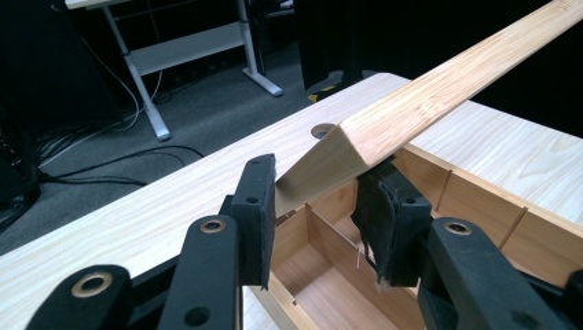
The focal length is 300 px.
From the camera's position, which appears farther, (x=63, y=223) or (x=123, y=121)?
(x=123, y=121)

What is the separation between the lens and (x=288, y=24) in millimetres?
2519

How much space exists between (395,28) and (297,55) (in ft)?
3.898

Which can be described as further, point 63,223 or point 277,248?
point 63,223

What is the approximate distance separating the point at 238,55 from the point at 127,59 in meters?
1.012

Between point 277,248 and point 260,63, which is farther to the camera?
point 260,63

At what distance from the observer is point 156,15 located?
1.671 m

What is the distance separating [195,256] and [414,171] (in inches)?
12.51

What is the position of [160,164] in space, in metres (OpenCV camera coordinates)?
(-0.669, -0.005, 1.515)

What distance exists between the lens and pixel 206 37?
1851 mm

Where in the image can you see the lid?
(440, 103)

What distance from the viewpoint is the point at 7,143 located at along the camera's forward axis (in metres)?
1.455

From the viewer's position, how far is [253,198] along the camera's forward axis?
7.9 centimetres

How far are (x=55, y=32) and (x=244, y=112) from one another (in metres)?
0.988

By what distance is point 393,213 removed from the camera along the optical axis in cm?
7.6

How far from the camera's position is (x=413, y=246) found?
0.256 ft

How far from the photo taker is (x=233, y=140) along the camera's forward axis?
1611 mm

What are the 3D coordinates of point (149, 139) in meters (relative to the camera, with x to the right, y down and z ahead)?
(-0.813, -0.147, 1.699)
